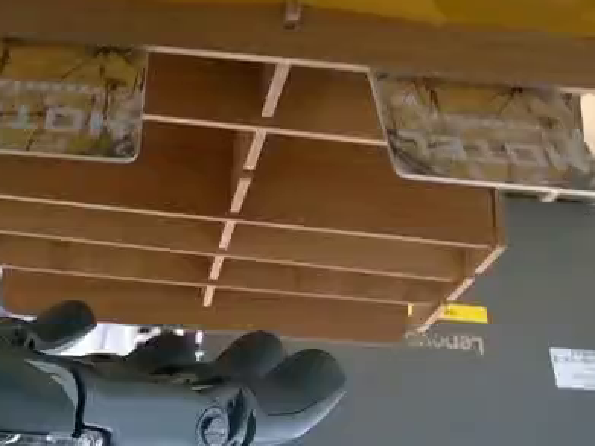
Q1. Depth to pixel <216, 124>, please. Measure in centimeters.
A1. 20.1

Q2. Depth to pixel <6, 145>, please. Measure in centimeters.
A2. 14.9

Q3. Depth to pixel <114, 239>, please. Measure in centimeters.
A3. 25.7

